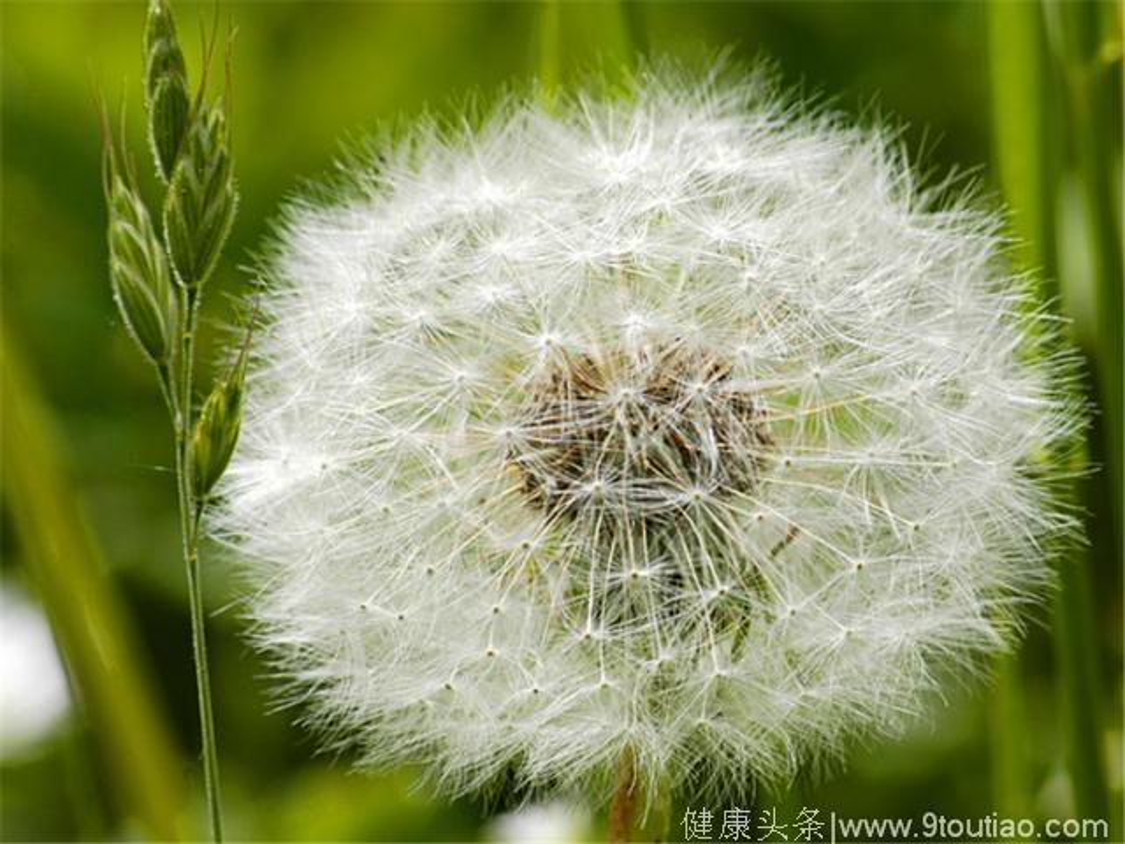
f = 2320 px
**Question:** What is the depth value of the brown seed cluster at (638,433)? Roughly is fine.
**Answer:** 12 centimetres.

